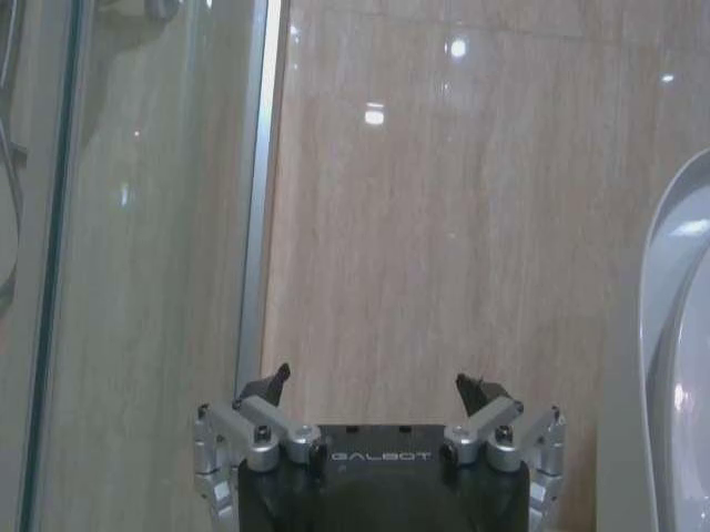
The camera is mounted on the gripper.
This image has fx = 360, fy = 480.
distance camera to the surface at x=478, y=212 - 64.7 cm.
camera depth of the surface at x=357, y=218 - 65.4 cm.
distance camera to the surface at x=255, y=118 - 60.5 cm.
